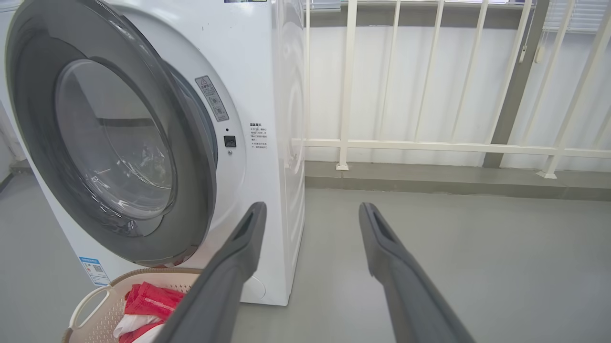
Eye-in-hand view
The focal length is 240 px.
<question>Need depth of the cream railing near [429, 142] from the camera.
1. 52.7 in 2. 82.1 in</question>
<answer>1.</answer>
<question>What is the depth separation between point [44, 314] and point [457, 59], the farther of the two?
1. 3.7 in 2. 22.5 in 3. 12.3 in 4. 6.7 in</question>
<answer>2.</answer>
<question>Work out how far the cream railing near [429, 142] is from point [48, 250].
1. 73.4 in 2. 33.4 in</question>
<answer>1.</answer>
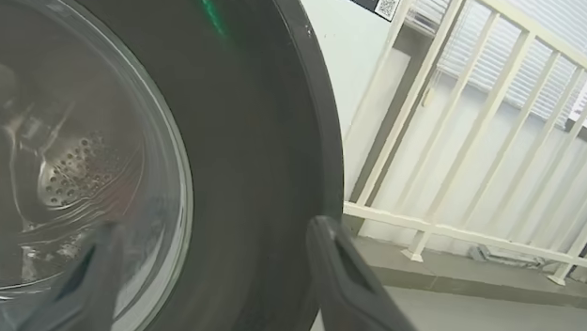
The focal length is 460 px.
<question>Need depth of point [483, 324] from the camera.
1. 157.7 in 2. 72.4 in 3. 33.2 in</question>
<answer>2.</answer>
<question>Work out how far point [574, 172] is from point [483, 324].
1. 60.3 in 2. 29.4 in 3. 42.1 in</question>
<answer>3.</answer>
